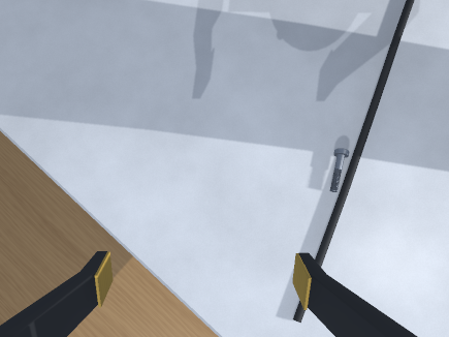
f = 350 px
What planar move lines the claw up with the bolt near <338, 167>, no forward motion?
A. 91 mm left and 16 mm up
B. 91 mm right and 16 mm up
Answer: B. 91 mm right and 16 mm up
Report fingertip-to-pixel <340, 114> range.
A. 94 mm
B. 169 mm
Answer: B. 169 mm
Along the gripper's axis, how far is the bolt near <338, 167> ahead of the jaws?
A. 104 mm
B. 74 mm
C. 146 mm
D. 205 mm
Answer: A. 104 mm
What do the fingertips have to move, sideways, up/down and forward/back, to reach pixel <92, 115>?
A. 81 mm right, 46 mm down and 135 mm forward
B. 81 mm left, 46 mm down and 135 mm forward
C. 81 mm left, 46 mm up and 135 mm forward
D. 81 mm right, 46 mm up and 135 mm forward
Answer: C. 81 mm left, 46 mm up and 135 mm forward
